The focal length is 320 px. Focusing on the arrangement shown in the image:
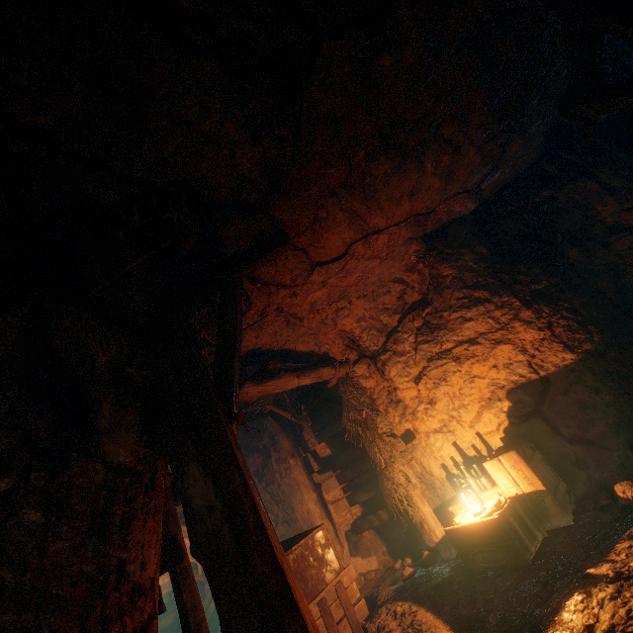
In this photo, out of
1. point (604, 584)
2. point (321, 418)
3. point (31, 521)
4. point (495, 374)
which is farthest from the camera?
point (321, 418)

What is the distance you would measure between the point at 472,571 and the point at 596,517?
1.83 metres

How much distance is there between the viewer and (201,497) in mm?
2270

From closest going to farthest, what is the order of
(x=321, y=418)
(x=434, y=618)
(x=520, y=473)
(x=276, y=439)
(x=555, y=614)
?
(x=555, y=614) → (x=434, y=618) → (x=520, y=473) → (x=321, y=418) → (x=276, y=439)

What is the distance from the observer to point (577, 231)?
4973mm

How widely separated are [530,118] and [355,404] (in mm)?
5522

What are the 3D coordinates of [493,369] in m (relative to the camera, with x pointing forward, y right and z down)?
(5.54, 3.09, 0.93)

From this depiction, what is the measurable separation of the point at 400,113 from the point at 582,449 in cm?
533

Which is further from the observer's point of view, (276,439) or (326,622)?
(276,439)

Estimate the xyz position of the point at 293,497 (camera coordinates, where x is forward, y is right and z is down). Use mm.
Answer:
(8805, -647, 5049)

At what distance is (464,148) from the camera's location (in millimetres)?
3994

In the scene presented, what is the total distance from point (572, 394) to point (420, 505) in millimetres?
3241

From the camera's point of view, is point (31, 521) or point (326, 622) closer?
point (31, 521)

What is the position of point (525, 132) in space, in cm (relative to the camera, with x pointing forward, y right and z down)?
(451, 298, -263)

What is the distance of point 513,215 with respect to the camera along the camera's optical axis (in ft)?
17.9

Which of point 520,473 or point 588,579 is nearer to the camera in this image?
point 588,579

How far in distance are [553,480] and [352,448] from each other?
12.1 feet

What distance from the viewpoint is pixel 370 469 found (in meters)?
7.32

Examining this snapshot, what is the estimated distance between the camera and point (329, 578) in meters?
4.82

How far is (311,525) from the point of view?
832cm

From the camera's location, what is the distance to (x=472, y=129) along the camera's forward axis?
3812 mm

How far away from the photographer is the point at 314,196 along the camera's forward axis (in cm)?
333

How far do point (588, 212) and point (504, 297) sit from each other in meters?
1.71
